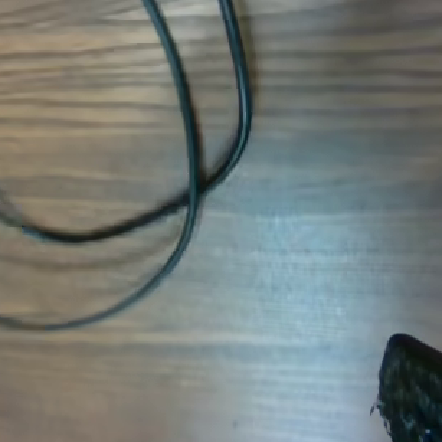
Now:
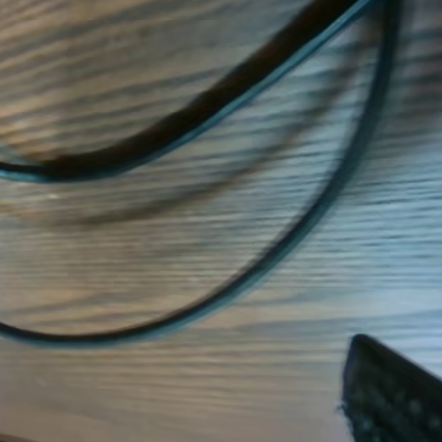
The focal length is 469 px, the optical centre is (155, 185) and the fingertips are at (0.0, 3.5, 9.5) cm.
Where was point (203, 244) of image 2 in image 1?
[110, 289]
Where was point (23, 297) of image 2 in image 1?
out of view
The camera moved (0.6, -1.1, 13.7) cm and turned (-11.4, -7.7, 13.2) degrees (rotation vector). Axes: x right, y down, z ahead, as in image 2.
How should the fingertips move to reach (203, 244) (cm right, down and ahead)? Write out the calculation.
Match in image 1: (110, 289)
Lens distortion: small
With the camera's turn undone = (110, 289) rotated by (11.4, 7.7, -13.2) degrees = (187, 195)
Parallax in y = 195 − 244 = -49 px
Pixels from centre = 195 − 185 = 10 px
Depth = (focal length × move down − pixels from centre × move ahead) / parallax = (469 × (-1.1) − 10 × 13.7) / (-49) = (-515.9 − 137) / (-49) = -652.9 / (-49) = 13.3 cm
Right of the camera = (x − centre x) × depth / focal length = (203 − 155) × 13.3 / 469 = 1.4 cm
Down from the camera = (y − centre y) × depth / focal length = (244 − 185) × 13.3 / 469 = 1.7 cm
From the fingertips = (right, down, depth) − fingertips = (1.4, 1.7, 13.3) − (0.0, 3.5, 9.5) = (1.4, -1.8, 3.8) cm
Between the fingers? no
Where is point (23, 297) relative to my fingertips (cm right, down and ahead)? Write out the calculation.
Match in image 1: out of view, so can't triangulate
Estimated depth ≈ 19.0 cm
Right of the camera = (x − centre x) × depth / focal length = (23 − 155) × 19.0 / 469 = -5.3 cm
Down from the camera = (y − centre y) × depth / focal length = (297 − 185) × 19.0 / 469 = 4.5 cm
From the fingertips = (right, down, depth) − fingertips = (-5.3, 4.5, 19.0) − (0.0, 3.5, 9.5) = (-5.3, 1.0, 9.5) cm
Between the fingers? no
